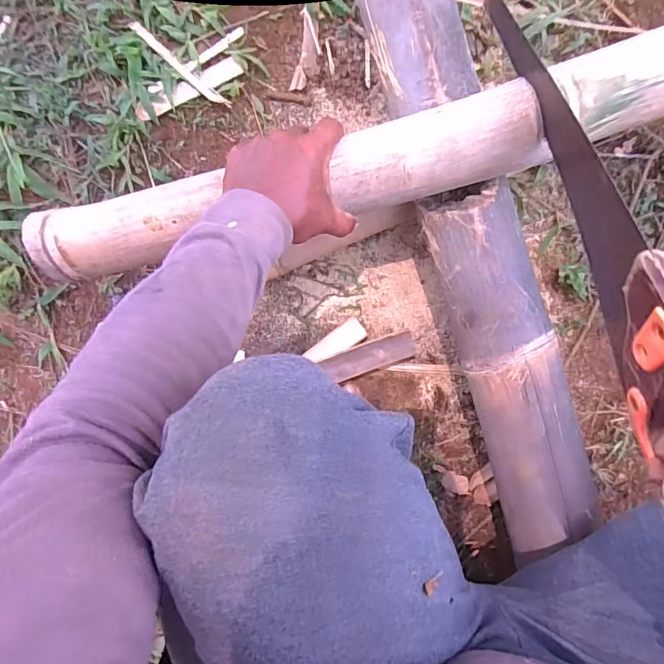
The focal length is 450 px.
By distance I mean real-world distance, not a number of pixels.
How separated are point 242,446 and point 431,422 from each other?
431mm

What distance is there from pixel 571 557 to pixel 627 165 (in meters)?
0.482

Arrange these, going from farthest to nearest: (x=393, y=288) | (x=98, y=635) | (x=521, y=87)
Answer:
(x=393, y=288), (x=521, y=87), (x=98, y=635)

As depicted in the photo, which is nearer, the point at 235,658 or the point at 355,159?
the point at 235,658

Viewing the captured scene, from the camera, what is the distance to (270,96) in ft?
2.049

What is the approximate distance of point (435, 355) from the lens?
59.0cm

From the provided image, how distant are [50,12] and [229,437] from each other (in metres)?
0.760

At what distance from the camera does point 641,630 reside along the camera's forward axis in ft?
1.114

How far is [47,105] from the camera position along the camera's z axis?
0.626 metres

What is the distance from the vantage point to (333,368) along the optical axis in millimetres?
570

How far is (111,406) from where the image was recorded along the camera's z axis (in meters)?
0.246

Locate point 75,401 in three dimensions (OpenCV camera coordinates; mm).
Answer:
(-136, 37, 239)

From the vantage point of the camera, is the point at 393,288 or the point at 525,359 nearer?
the point at 525,359

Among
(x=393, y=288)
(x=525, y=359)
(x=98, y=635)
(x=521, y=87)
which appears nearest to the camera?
(x=98, y=635)

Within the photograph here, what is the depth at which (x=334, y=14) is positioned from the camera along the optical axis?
0.626 meters

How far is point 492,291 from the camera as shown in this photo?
452mm

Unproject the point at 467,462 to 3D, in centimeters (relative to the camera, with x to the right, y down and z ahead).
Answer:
(17.3, 16.8, 57.9)

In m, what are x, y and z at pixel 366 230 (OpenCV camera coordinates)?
(0.046, -0.135, 0.601)

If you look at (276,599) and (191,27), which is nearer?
(276,599)

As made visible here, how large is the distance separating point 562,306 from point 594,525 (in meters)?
0.262

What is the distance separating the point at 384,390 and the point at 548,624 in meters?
0.296

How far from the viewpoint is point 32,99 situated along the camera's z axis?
628 millimetres

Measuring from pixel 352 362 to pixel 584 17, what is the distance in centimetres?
55.4
